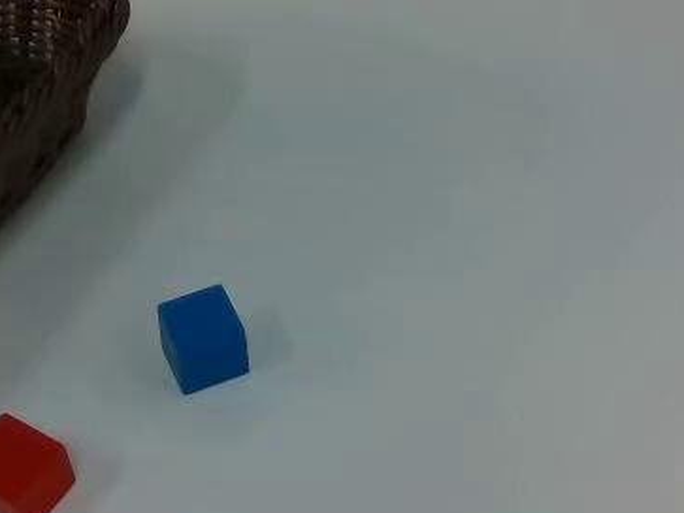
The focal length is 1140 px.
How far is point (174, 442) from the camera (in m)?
0.460
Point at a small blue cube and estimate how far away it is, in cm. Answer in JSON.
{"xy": [202, 340], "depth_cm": 45.5}
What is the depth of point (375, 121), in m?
0.579
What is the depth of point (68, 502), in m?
0.444
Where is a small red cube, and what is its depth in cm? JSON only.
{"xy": [16, 470], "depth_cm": 42.3}
